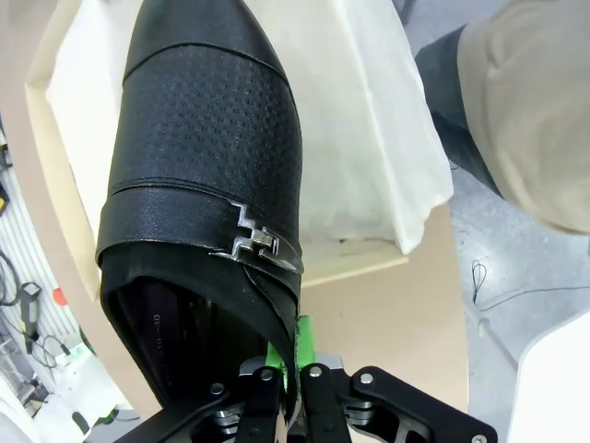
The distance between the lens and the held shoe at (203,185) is 107 millimetres.
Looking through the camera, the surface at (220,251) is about 100 millimetres away.
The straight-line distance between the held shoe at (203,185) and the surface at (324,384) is 74 millimetres.
